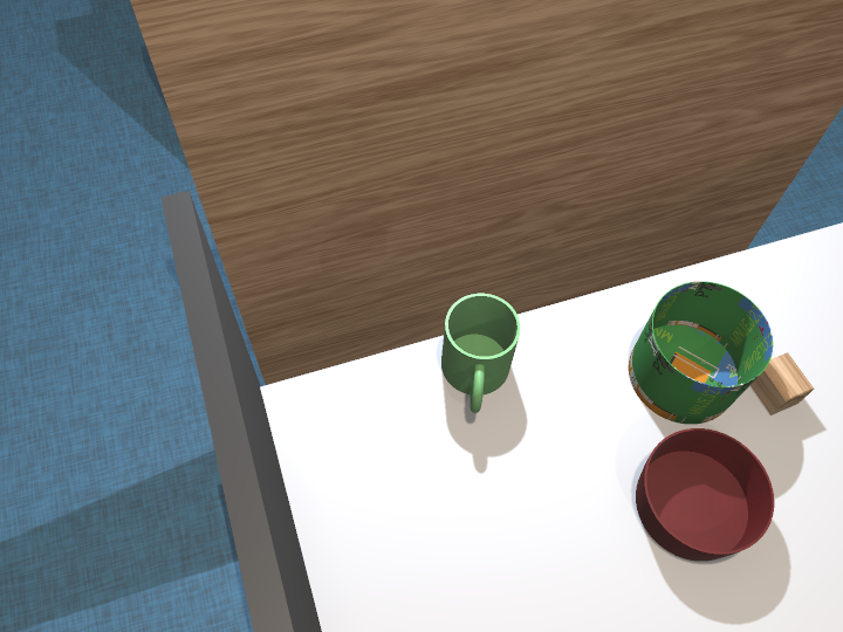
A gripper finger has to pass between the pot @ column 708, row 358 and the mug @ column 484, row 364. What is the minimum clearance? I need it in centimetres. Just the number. 13
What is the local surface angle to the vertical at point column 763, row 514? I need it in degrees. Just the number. 5
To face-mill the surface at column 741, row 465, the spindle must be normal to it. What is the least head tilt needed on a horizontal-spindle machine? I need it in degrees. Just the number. 6
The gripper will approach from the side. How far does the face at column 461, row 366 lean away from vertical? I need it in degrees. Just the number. 0
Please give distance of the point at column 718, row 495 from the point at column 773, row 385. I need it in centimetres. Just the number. 13
